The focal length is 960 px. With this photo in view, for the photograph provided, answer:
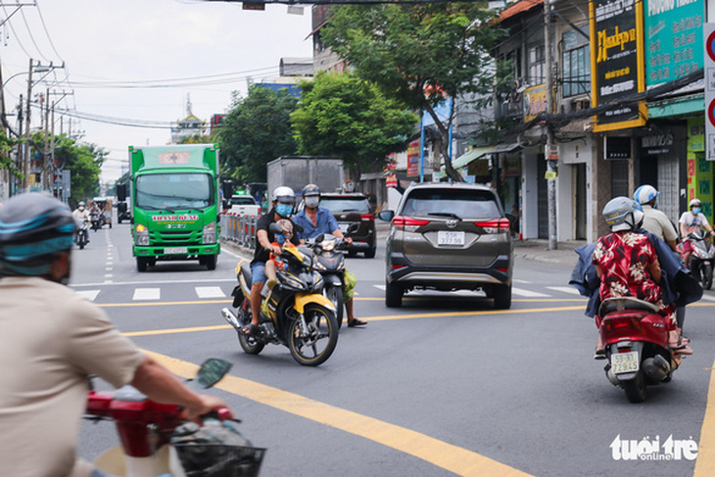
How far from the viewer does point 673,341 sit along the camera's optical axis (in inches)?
291

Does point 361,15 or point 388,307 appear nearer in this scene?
point 388,307

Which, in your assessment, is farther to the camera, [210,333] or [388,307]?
[388,307]

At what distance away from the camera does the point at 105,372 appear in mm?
2672

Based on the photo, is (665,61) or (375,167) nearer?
(665,61)

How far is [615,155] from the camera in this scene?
27.6 m

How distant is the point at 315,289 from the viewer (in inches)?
356

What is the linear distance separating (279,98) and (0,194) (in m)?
18.2

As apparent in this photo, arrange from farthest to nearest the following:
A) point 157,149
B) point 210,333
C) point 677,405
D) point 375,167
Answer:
point 375,167
point 157,149
point 210,333
point 677,405

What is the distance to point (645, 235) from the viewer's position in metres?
7.34

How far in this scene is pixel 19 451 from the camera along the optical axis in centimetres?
251

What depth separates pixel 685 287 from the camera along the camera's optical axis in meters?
7.38

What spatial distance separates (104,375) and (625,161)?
2819cm

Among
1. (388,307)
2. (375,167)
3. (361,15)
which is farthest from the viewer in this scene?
(375,167)

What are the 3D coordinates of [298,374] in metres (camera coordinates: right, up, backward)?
(-0.53, -1.22, -8.62)

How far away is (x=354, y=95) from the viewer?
4953cm

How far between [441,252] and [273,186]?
80.8 ft

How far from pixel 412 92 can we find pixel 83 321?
31.2 metres

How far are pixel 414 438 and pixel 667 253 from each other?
8.59 ft

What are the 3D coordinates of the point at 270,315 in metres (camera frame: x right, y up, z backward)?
(-0.84, -0.75, -9.34)

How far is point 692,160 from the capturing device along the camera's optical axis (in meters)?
24.9

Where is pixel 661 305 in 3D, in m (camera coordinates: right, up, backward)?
(2.29, -0.50, -7.27)

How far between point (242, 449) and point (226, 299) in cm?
1306
